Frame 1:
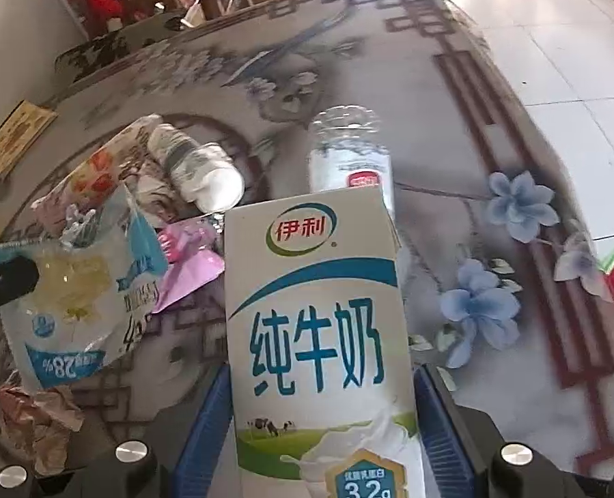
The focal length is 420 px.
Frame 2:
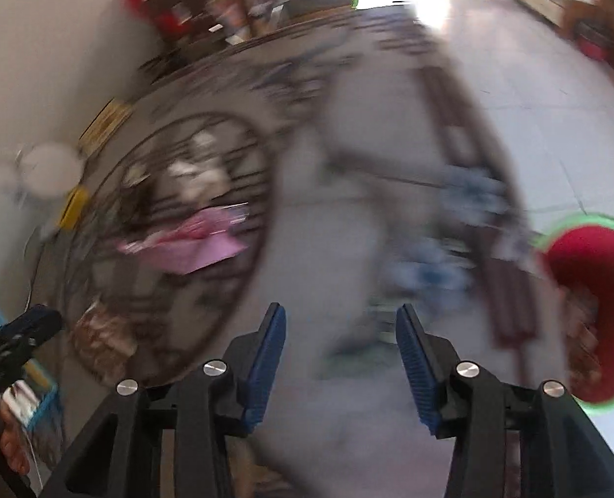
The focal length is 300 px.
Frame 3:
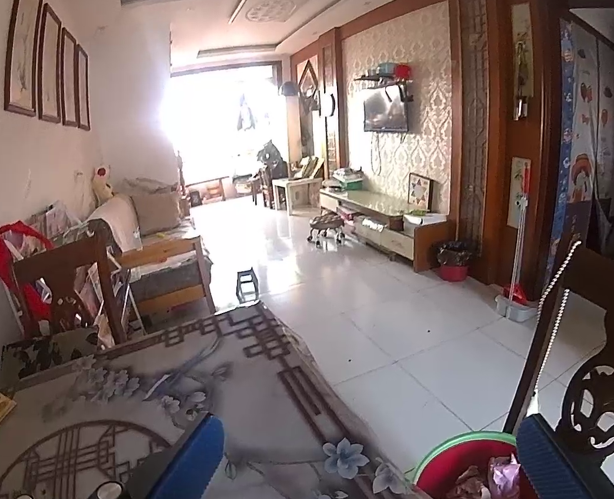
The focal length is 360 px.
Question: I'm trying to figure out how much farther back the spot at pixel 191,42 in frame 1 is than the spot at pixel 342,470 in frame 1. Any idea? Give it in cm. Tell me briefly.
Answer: 49.5 centimeters, approximately.

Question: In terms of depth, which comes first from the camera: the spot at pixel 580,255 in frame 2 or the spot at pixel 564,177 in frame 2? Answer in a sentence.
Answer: I'd say the spot at pixel 580,255 in frame 2.

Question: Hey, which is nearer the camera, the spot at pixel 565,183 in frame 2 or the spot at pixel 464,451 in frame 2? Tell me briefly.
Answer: The spot at pixel 464,451 in frame 2, it seems.

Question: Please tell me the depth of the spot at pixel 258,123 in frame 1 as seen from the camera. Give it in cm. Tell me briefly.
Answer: About 41.9 centimeters from the camera.

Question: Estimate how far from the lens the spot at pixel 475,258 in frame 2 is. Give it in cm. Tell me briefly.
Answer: Approximately 22.1 centimeters.

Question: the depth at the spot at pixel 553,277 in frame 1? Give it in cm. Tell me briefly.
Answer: 24.9 centimeters from the camera.

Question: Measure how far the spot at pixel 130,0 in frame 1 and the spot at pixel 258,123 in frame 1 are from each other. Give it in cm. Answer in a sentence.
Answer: That's roughly 85.2 centimeters.

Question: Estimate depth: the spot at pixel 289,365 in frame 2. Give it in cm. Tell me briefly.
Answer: Roughly 23.8 centimeters.

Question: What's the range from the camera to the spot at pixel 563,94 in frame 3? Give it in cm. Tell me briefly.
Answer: About 175.4 centimeters from the camera.

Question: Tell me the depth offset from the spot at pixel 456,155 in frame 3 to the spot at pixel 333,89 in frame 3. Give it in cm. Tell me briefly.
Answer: 164.8 centimeters more distance.

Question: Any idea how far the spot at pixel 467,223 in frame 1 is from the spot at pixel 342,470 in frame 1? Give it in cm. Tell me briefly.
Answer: Looks like 23.3 centimeters.

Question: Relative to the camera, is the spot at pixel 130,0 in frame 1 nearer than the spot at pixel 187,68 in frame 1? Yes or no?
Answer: no

